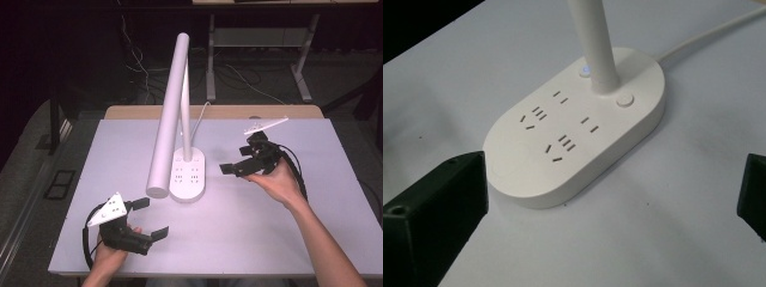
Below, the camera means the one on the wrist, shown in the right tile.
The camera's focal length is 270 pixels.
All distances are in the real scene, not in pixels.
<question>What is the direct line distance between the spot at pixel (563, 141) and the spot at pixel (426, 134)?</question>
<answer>About 18.8cm.</answer>
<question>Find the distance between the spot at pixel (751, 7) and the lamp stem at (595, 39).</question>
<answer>About 21.8cm.</answer>
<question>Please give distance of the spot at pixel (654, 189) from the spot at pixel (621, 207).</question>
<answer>About 3.0cm.</answer>
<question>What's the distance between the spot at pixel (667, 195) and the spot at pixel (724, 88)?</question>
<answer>About 11.8cm.</answer>
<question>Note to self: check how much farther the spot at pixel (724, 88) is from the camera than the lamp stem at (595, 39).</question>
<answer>About 5.5cm.</answer>
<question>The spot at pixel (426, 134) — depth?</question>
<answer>About 32.1cm.</answer>
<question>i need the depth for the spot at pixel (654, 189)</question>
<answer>About 21.6cm.</answer>
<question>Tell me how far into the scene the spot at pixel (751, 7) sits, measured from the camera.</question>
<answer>About 28.9cm.</answer>
